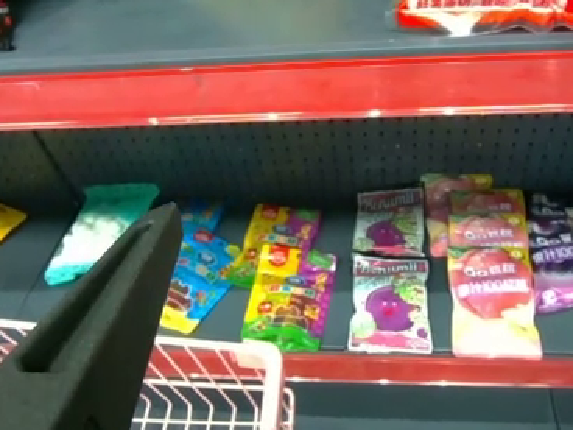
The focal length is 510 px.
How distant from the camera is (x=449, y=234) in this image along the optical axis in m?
0.727

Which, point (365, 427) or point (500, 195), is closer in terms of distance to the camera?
point (500, 195)

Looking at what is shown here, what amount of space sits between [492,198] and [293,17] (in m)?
0.492

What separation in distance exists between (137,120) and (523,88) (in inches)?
11.13

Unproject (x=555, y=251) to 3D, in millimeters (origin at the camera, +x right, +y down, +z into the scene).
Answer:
(385, 52, 683)

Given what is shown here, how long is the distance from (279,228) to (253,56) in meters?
0.465

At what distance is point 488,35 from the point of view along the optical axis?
0.351 metres

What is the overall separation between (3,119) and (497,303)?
582 millimetres

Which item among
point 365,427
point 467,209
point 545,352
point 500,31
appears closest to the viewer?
point 500,31

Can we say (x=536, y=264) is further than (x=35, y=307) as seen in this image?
No

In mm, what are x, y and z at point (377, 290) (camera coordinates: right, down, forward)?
(129, 106, 692)

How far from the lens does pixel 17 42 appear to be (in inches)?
18.17

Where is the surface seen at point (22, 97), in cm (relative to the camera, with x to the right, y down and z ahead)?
(-20.4, -9.1, 42.4)

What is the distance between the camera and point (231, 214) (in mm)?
882

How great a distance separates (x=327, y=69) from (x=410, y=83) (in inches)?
2.31

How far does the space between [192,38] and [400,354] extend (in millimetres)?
438

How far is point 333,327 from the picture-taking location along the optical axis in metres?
0.676

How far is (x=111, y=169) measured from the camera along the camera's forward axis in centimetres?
91.5

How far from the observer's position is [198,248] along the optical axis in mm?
810

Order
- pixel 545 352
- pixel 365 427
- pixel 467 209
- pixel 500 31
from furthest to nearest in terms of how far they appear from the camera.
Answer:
pixel 365 427 > pixel 467 209 > pixel 545 352 > pixel 500 31

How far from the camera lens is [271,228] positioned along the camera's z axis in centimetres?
82.1

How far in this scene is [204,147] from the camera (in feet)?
2.781

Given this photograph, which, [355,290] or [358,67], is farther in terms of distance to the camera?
[355,290]
